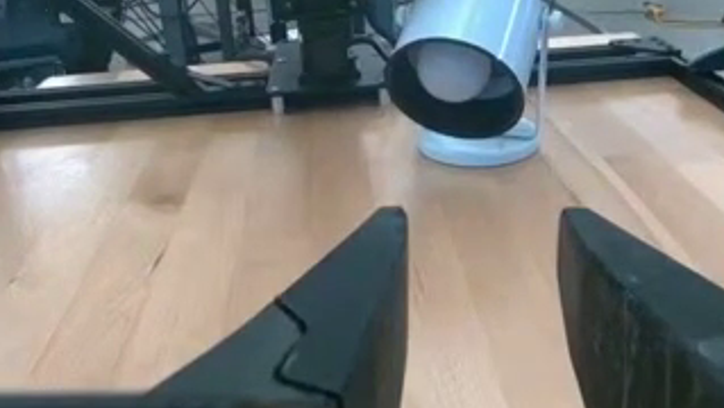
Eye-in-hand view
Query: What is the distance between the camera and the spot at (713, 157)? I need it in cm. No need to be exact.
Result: around 57 centimeters
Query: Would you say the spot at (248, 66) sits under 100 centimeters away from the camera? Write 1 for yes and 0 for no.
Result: 1
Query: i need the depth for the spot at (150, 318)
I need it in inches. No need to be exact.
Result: around 17 inches
